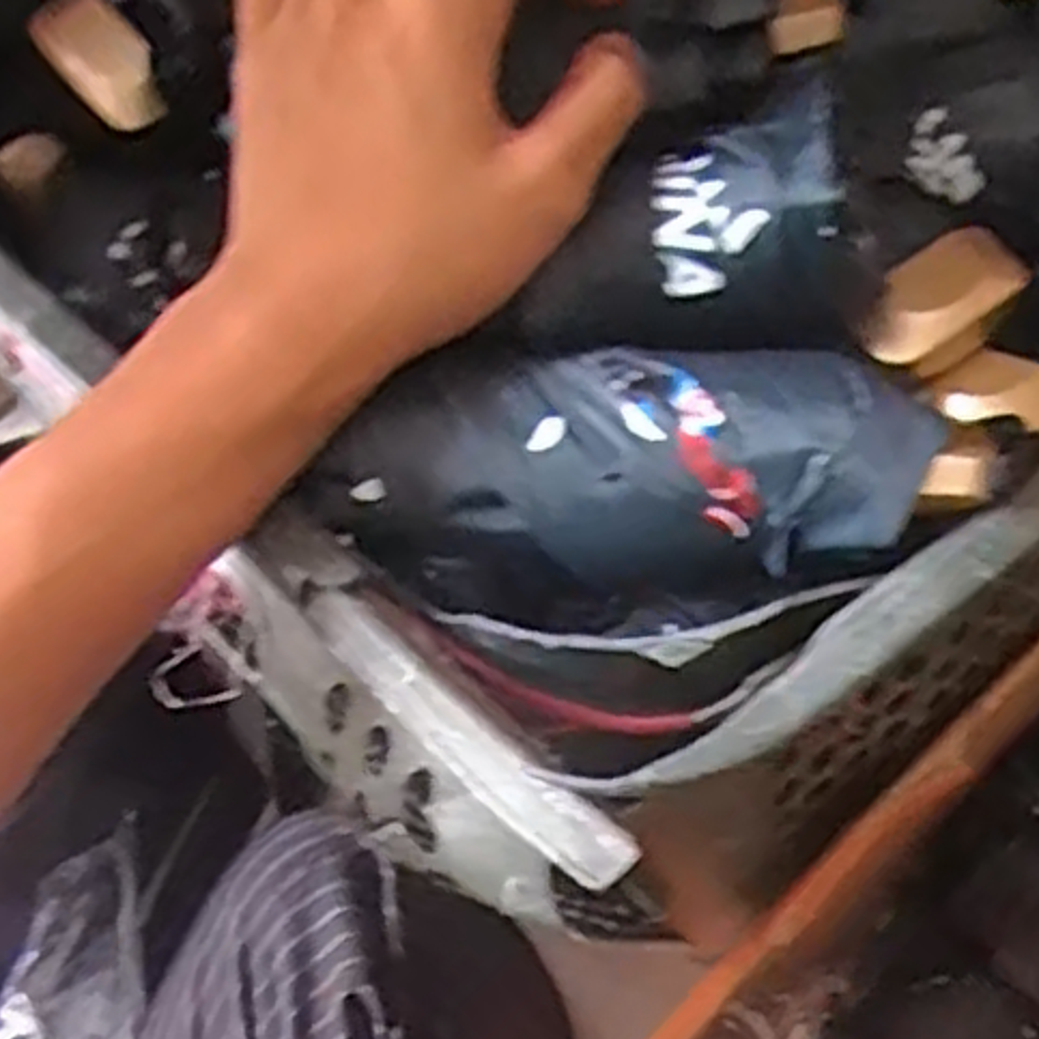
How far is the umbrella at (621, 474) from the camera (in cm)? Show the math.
Endpoints: (296, 490), (917, 490)
Real span ≈ 15.0 cm
Span in pixels = 917 - 296 = 621 px
Focal length ≈ 1350 px
Distance = focal length * real span / span in pixels = 1350 * 15.0 / 621 = 32.6 cm
